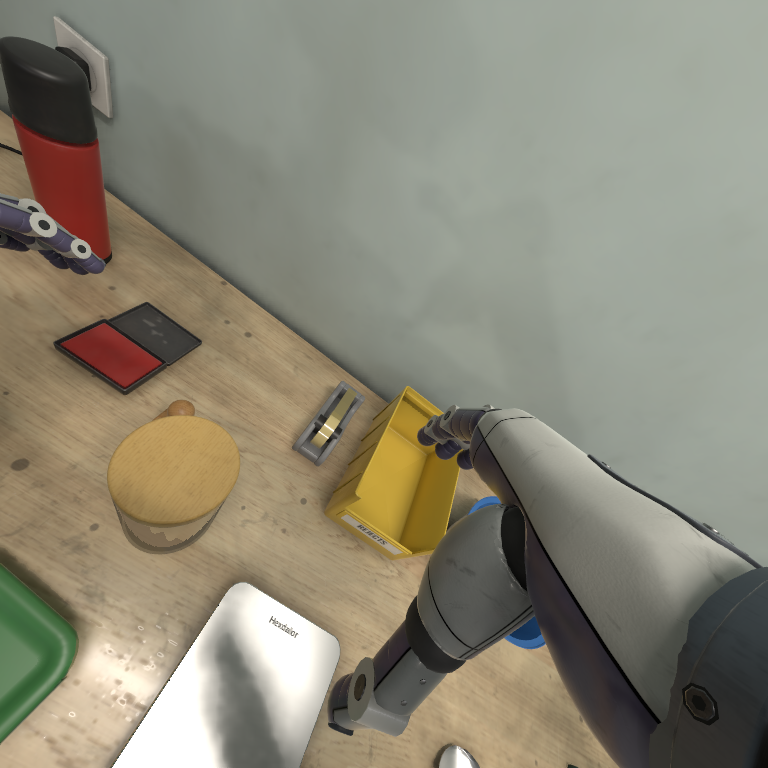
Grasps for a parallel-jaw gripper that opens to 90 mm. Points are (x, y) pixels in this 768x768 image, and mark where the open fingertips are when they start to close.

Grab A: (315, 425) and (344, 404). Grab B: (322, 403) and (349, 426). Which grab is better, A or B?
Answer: B

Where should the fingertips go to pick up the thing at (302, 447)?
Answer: [[314, 410], [345, 434]]

